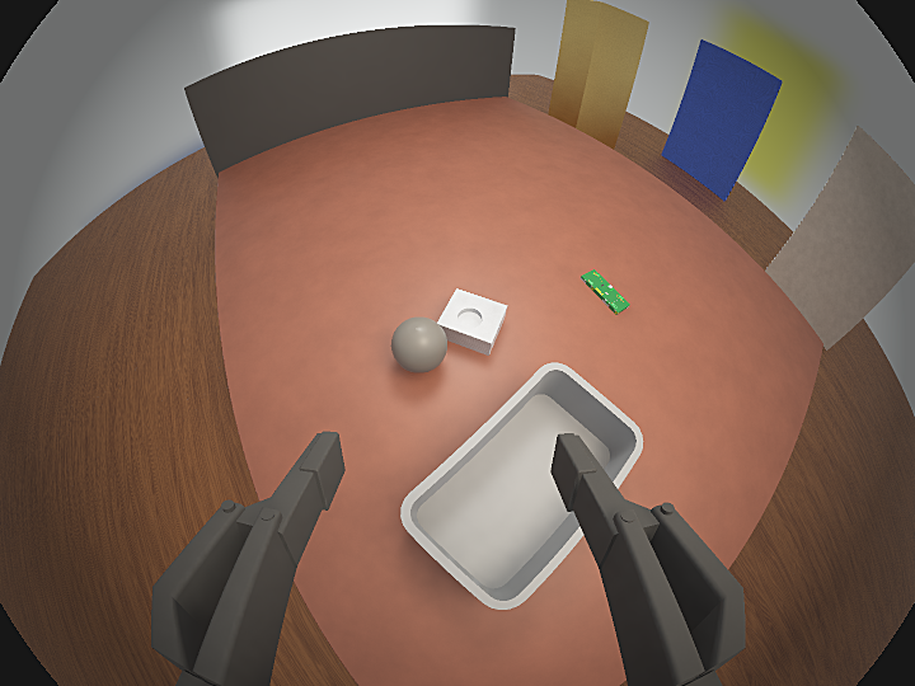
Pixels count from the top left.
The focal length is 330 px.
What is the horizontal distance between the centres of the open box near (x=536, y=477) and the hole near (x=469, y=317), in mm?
212
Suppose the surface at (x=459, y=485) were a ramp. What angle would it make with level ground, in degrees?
0
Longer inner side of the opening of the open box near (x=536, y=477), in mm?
209
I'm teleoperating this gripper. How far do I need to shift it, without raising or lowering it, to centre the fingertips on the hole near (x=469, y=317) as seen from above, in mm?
219
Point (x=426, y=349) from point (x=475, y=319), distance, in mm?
97
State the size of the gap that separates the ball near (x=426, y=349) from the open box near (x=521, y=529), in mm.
92
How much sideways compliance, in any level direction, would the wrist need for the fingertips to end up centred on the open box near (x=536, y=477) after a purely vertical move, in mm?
80
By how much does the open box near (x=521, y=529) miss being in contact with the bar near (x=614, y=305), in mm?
181
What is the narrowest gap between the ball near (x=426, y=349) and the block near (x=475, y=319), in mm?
6
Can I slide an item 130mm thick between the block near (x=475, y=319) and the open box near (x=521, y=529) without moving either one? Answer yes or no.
No
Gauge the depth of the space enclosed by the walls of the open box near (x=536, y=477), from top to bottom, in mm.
63
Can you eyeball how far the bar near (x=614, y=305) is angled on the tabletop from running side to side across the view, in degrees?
58
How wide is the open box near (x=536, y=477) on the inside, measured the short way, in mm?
122
